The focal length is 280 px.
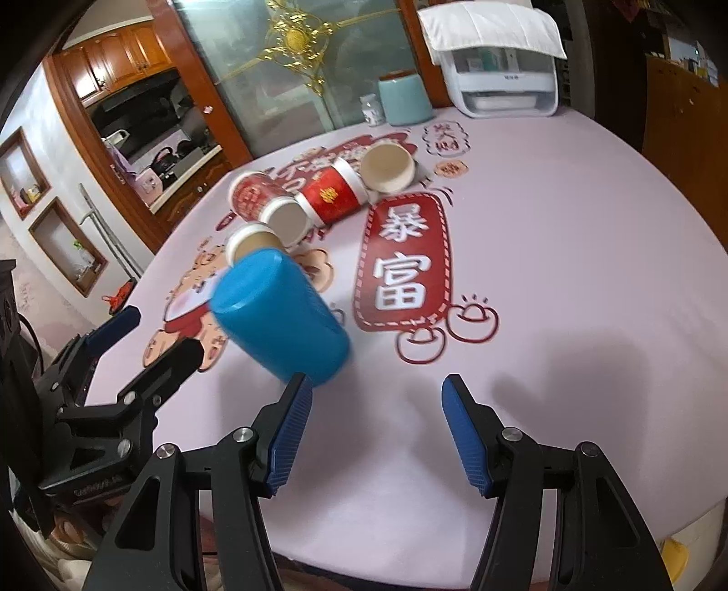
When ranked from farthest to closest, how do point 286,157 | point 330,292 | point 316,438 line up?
point 286,157, point 330,292, point 316,438

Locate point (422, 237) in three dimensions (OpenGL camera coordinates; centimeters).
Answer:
(4.8, 7.9, -28.6)

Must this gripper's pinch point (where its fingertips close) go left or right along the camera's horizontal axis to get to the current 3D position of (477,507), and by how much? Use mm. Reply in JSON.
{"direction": "right", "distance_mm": 61}

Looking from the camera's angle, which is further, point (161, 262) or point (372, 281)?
point (161, 262)

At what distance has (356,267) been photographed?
0.286m

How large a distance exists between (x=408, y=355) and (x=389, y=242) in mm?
137

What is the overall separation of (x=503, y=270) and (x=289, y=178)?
1.593ft

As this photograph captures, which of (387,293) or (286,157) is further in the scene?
(286,157)

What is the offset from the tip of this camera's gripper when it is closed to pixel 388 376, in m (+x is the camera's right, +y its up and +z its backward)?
(0.008, -0.012, -0.075)

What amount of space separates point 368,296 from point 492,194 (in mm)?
202

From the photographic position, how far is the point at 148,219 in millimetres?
1016

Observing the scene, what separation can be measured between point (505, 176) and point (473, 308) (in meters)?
0.230

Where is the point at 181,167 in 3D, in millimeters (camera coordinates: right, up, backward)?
(-1281, 952, -1315)

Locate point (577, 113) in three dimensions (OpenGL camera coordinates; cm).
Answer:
(52.5, 52.0, -44.2)

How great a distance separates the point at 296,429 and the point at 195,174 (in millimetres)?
1973

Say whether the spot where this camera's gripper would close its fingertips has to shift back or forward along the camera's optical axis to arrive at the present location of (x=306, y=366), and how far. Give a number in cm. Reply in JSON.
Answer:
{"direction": "forward", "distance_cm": 6.7}

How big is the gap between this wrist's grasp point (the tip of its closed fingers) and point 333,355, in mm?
87

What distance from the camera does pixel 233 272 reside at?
0.554 feet

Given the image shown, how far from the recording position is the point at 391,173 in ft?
1.135

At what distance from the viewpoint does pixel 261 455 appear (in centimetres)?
6.9

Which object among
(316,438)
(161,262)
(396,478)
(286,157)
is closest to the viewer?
(396,478)

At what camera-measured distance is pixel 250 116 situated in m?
0.674

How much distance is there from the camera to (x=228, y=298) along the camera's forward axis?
155mm

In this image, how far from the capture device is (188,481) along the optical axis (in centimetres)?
5.9

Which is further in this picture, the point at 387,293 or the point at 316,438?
the point at 387,293

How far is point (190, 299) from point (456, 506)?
0.426m

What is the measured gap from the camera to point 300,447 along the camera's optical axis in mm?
187
